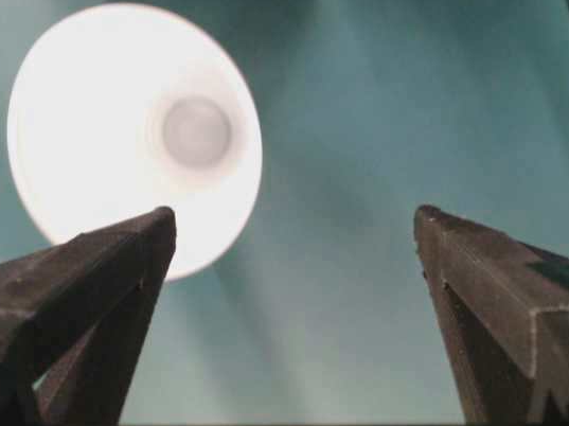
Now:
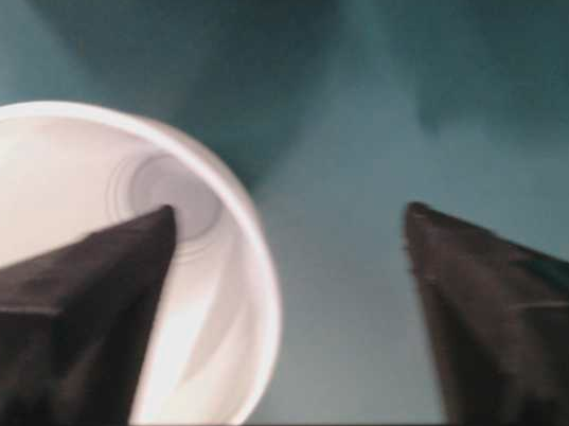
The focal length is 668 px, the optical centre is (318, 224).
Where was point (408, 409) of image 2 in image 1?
[379, 306]
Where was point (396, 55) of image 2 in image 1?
[356, 23]
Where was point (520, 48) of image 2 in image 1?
[446, 14]
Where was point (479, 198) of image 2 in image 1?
[423, 129]
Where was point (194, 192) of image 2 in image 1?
[210, 129]
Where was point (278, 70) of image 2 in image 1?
[271, 36]
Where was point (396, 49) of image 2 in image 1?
[356, 18]
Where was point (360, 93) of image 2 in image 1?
[331, 51]
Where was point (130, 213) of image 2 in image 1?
[163, 146]
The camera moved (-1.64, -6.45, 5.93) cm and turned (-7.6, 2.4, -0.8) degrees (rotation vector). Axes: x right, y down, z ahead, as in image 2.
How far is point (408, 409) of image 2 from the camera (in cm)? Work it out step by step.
Same point in image 1: (379, 306)
Lens distortion: small
With the camera's turn undone = (379, 306) rotated by (7.6, -2.4, 0.8) degrees = (350, 218)
Parallax in y = 218 - 409 = -191 px
Pixels from centre = 218 - 224 = -6 px
Depth = (focal length * move down - pixels from centre * move ahead) / parallax = (668 * (-6.45) - (-6) * 5.93) / (-191) = (-4308.6 - (-35.58)) / (-191) = -4273.02 / (-191) = 22.4 cm
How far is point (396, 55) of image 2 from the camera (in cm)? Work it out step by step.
Same point in image 1: (356, 23)
Lens distortion: small
With the camera's turn undone = (356, 23) rotated by (7.6, -2.4, 0.8) degrees = (333, -77)
Parallax in y = -77 - 55 = -132 px
Pixels from centre = -77 - 224 = -301 px
Depth = (focal length * move down - pixels from centre * move ahead) / parallax = (668 * (-6.45) - (-301) * 5.93) / (-132) = (-4308.6 - (-1784.93)) / (-132) = -2523.67 / (-132) = 19.1 cm
